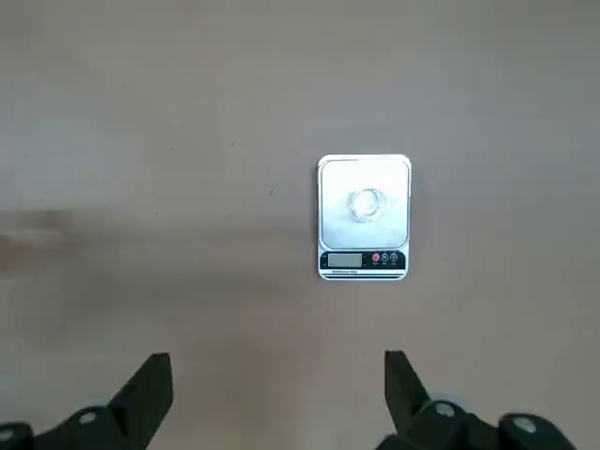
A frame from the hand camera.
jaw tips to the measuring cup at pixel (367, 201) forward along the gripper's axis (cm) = 41.8
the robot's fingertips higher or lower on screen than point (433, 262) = lower
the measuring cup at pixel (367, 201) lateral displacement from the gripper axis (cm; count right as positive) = +10.9
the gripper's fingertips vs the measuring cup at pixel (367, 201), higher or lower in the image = lower
